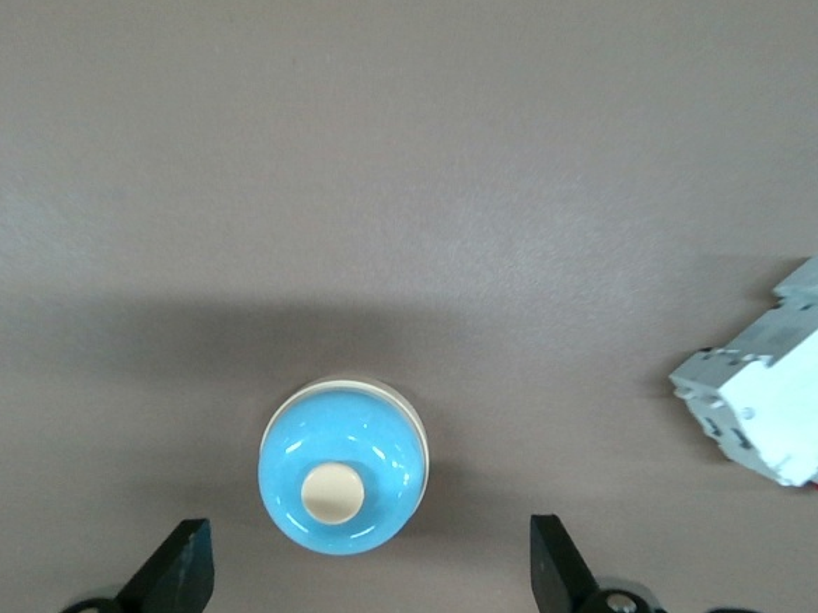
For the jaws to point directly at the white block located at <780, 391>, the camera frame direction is up.
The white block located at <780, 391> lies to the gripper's right.
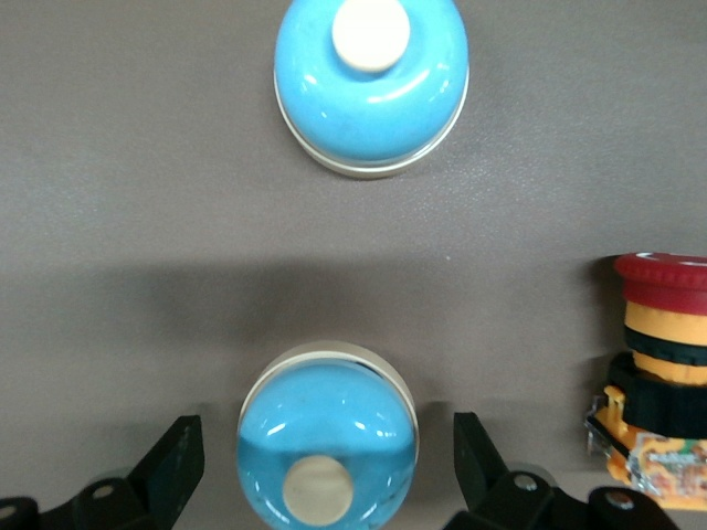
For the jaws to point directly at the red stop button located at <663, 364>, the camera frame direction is up.
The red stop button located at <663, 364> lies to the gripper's right.
